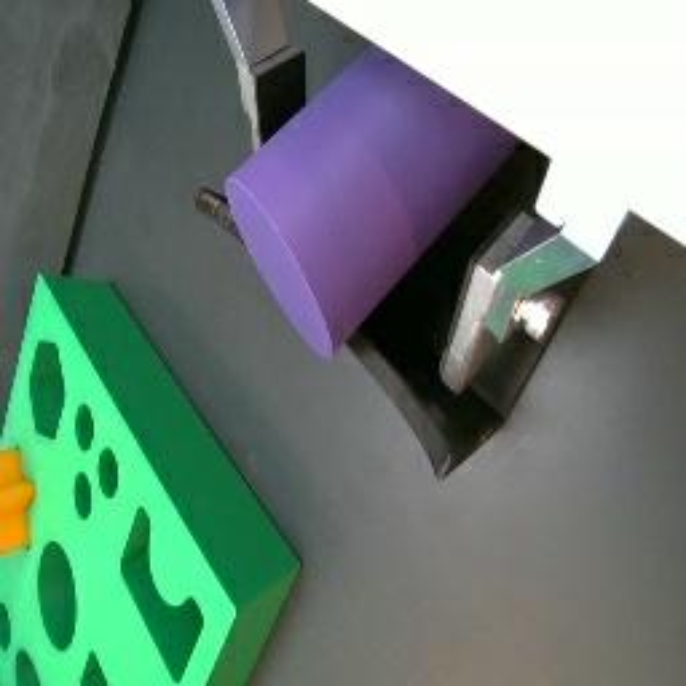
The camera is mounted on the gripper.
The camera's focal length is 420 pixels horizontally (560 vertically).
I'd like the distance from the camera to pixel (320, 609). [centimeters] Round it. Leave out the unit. 22
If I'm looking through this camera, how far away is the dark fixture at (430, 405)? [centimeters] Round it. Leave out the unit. 13
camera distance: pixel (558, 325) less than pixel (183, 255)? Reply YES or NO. YES.
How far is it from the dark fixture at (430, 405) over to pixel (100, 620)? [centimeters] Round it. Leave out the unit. 23
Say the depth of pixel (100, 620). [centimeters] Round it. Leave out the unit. 24
